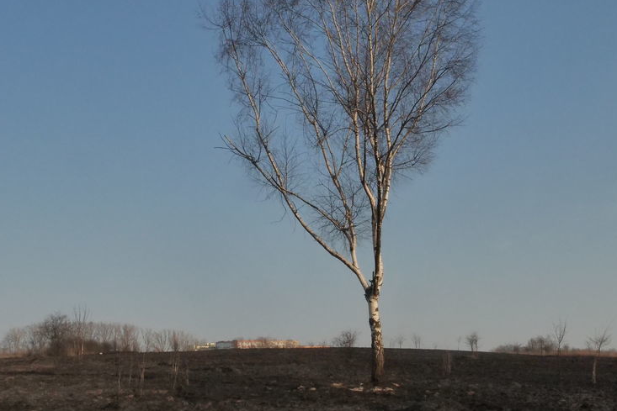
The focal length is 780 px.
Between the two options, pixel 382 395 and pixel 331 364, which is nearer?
pixel 382 395

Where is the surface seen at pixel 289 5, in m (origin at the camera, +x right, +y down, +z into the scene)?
(-0.38, -4.07, 16.29)

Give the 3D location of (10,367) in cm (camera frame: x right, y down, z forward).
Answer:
(-672, 366, 1748)

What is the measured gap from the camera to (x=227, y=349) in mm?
24671

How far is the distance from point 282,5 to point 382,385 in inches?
312

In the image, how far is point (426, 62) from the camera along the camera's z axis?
15.7 metres

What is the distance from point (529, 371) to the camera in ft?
54.5

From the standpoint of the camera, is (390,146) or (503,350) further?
(503,350)

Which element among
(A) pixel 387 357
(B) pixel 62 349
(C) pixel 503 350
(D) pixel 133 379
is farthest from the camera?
(C) pixel 503 350

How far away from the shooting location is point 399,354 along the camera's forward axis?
21.5 metres

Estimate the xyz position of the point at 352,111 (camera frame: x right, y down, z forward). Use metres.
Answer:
(0.85, -1.83, 15.46)

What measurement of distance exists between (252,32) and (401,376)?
7.71 metres

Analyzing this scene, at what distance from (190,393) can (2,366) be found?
668 centimetres

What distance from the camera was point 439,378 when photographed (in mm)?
15447

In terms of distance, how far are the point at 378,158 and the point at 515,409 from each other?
5339 millimetres

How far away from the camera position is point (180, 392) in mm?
13715

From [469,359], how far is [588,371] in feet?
12.9

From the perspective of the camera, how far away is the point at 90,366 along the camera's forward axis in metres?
17.5

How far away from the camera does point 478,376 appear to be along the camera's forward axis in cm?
1587

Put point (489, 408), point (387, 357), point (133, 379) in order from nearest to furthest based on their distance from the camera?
point (489, 408) < point (133, 379) < point (387, 357)

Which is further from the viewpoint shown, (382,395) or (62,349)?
(62,349)

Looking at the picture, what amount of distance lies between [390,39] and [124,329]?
18934 mm

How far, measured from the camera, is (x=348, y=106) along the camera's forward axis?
1551 centimetres
